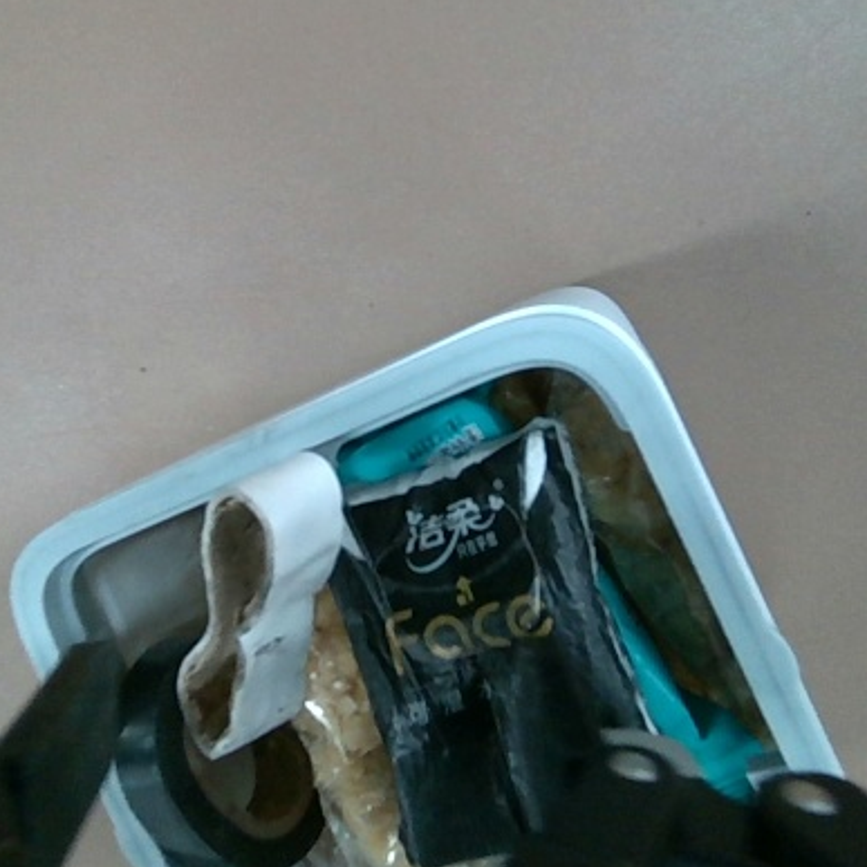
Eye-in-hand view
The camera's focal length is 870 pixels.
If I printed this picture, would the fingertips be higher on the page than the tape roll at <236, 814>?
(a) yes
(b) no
(a) yes
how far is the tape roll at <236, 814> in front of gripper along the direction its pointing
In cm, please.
1.8 centimetres.
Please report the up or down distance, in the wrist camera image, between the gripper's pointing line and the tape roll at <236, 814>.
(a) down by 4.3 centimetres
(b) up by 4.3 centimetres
(a) down by 4.3 centimetres
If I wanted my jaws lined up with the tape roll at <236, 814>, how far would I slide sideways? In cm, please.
Left by 1.9 centimetres.
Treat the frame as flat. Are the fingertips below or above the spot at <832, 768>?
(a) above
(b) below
(a) above
